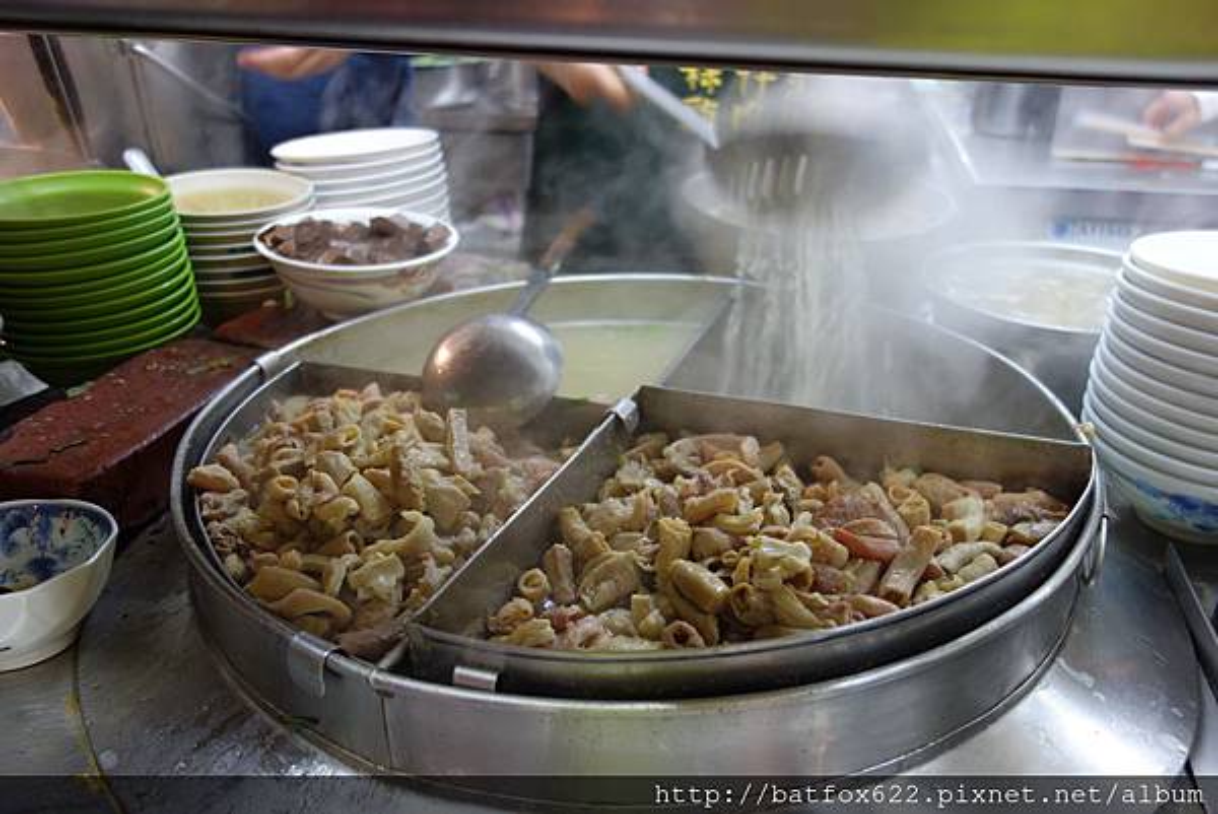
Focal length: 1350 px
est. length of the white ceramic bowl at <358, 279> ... 12.8 centimeters
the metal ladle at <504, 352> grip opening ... 7.6 centimeters
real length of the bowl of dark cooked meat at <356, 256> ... 14.1 centimeters
